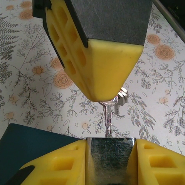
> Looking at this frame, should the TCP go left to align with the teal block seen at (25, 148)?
yes
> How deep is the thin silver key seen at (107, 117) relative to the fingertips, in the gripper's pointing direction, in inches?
approximately 0.4 in
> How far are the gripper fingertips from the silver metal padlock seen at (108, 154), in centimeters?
approximately 1.2 cm
